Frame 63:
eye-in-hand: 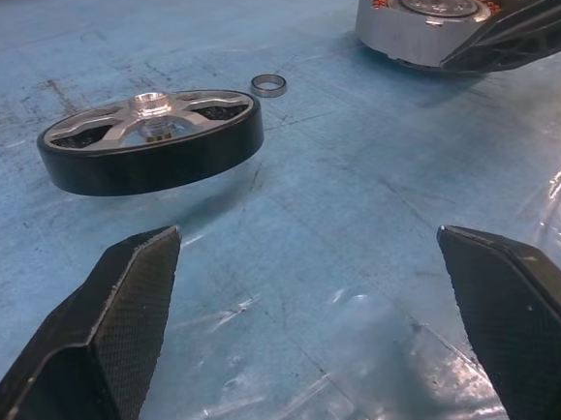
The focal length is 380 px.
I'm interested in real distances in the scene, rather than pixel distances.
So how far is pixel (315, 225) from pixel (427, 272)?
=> Just about 4.2 cm.
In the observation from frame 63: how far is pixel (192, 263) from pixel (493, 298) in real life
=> Roughly 9.0 cm in a straight line.
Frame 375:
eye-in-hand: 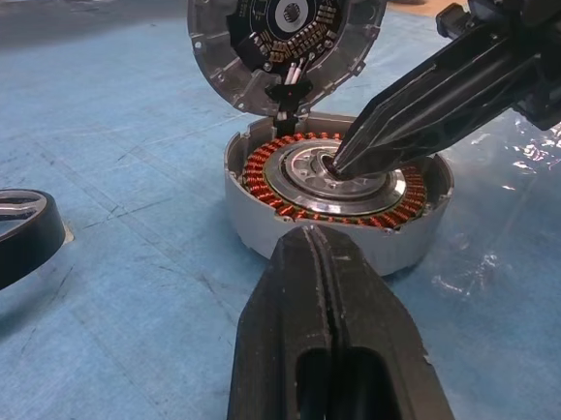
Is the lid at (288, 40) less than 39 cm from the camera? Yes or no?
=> Yes.
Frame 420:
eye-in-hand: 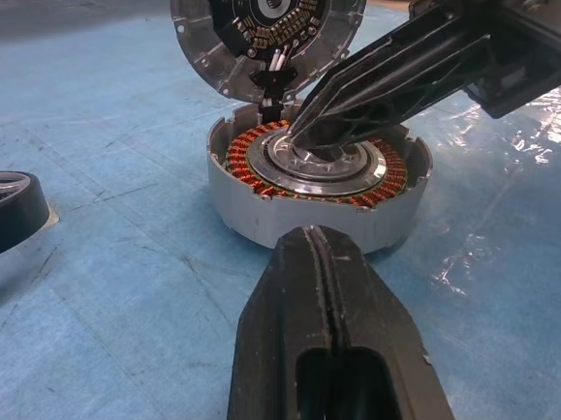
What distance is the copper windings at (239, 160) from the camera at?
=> I'd say 16.1 cm.
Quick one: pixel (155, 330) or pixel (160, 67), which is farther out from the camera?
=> Probably pixel (160, 67).
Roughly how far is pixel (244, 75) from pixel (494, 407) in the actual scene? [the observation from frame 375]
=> 15.8 cm or so.
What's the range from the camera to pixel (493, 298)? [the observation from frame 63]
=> The camera is 7.8 cm from pixel (493, 298).
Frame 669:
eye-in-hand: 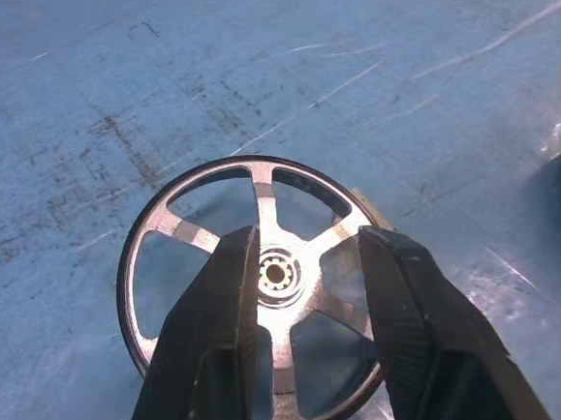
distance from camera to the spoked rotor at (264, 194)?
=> 14.8 cm or so.
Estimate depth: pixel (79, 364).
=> Around 12.1 cm.
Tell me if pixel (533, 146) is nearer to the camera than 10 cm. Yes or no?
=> No.
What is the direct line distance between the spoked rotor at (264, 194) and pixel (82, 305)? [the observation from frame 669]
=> 7.7 cm or so.
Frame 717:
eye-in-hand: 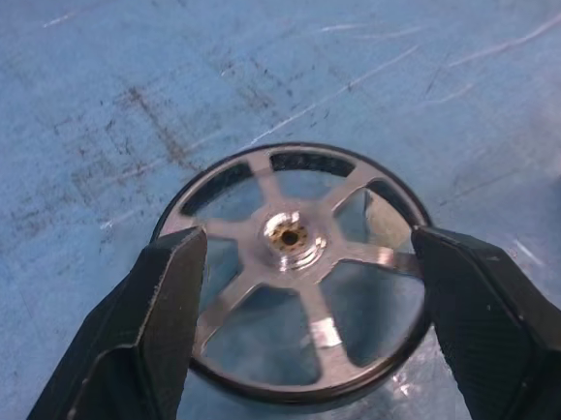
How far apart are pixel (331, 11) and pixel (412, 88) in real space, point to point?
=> 6.2 cm
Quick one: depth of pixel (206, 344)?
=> 11.8 cm.
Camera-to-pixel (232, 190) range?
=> Pixel (232, 190) sits about 14.5 cm away.
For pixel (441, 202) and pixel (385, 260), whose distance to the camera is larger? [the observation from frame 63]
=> Looks like pixel (441, 202).
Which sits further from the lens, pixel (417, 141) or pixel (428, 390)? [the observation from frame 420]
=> It's pixel (417, 141).
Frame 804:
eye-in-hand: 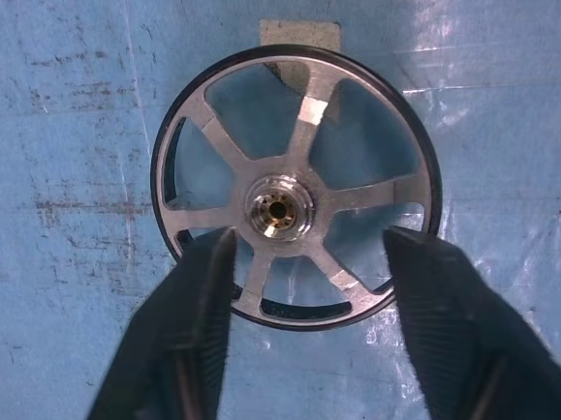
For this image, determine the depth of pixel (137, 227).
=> Around 15.1 cm.
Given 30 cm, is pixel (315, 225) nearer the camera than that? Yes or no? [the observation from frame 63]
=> Yes.
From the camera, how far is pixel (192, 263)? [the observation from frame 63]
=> It's roughly 13.0 cm from the lens.
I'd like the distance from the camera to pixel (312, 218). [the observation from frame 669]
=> 14.4 cm or so.
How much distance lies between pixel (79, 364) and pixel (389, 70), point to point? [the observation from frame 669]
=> Straight line: 18.3 cm.
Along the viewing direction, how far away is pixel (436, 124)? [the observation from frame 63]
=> 19.5 cm, roughly.
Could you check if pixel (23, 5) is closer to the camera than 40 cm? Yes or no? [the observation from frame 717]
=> Yes.
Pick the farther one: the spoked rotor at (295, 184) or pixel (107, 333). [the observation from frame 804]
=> It would be pixel (107, 333).
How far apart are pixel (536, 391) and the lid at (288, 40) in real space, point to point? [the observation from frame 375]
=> The distance is about 16.6 cm.
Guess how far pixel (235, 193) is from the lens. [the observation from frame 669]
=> Estimated at 15.2 cm.
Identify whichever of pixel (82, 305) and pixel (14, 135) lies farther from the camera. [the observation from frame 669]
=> Pixel (14, 135) is more distant.
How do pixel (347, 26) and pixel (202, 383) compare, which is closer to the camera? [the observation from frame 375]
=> Pixel (202, 383) is in front.
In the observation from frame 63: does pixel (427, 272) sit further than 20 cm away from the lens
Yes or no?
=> No.
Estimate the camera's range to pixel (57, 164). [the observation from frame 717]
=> Looks like 15.0 cm.
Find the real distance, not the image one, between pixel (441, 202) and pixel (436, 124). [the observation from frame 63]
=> It comes to 5.9 cm.
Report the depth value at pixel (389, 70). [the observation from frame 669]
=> I'd estimate 19.0 cm.
